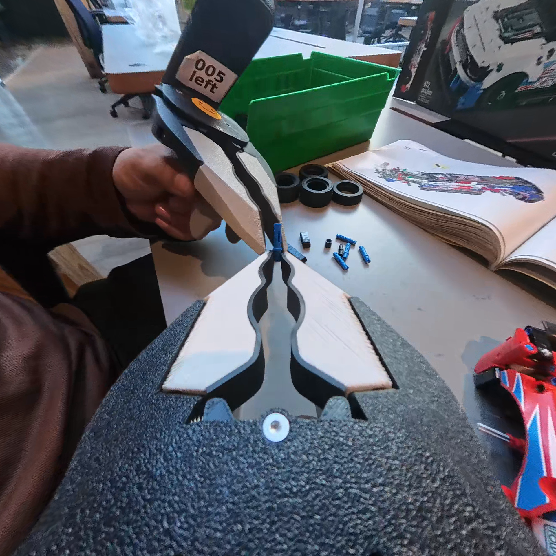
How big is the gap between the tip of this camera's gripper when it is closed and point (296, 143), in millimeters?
272

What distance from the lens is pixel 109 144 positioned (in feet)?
6.836

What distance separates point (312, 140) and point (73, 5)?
3.234 metres

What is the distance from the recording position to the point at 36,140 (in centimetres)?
215.0

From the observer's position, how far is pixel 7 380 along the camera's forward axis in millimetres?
156

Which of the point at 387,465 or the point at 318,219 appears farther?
the point at 318,219

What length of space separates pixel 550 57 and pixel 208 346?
0.652 meters

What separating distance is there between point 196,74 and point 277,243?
0.157 m

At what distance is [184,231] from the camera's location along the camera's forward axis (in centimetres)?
22.1

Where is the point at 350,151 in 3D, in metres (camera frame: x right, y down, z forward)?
(0.129, -0.226, 0.417)

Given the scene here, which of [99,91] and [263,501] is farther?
[99,91]

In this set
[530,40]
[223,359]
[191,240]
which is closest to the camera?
[223,359]

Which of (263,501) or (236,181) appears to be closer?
(263,501)

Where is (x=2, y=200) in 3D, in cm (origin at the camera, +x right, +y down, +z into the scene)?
(-26.2, -7.4, 22.2)

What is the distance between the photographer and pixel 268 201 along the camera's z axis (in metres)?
0.161

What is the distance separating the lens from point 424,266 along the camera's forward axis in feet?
0.810

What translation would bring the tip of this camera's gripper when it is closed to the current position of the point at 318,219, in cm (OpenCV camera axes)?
(5.2, -6.1, 14.5)

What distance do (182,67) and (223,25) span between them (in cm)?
4.2

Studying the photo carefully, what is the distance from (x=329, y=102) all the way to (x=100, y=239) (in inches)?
55.46

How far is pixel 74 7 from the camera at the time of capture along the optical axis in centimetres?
201.6

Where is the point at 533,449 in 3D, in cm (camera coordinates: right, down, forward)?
(12.7, 8.5, 11.6)

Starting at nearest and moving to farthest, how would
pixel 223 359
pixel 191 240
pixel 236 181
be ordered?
pixel 223 359 < pixel 236 181 < pixel 191 240

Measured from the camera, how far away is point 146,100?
100.91 inches

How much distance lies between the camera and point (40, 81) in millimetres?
3444

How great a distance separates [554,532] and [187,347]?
0.175 m

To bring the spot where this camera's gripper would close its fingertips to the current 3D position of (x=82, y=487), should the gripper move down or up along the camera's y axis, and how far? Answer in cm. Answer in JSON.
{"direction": "down", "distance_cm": 5.5}

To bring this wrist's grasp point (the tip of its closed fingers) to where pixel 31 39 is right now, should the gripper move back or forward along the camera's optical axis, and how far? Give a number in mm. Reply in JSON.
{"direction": "forward", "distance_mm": 4232}
